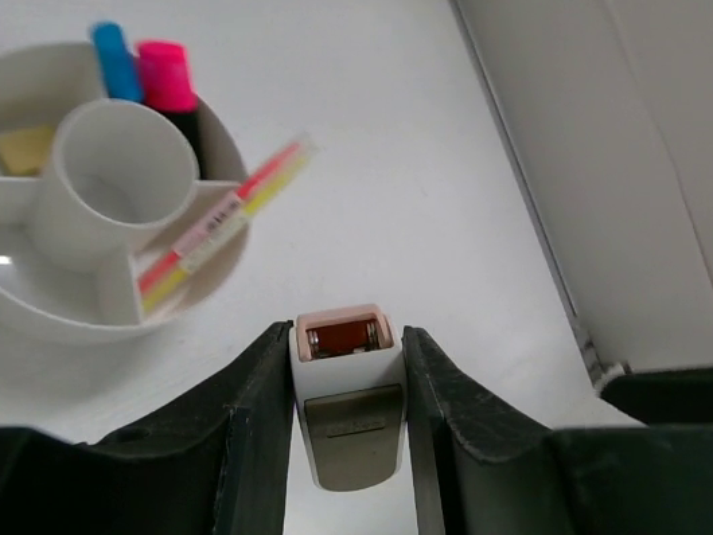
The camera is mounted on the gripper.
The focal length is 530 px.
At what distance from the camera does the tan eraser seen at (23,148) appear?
29.1 centimetres

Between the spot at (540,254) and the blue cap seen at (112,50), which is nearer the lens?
The blue cap seen at (112,50)

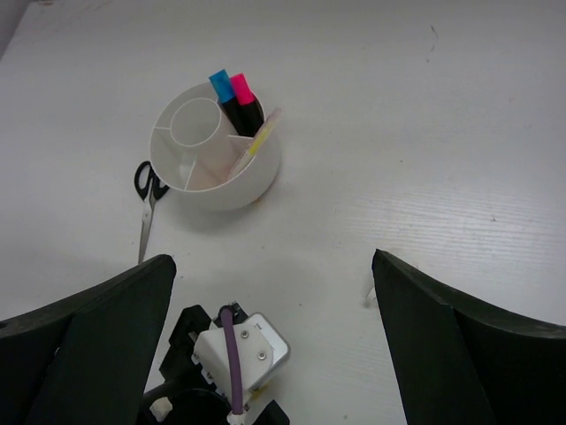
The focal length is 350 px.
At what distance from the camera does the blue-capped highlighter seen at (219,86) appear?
40.4 centimetres

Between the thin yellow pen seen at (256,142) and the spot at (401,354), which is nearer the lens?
The spot at (401,354)

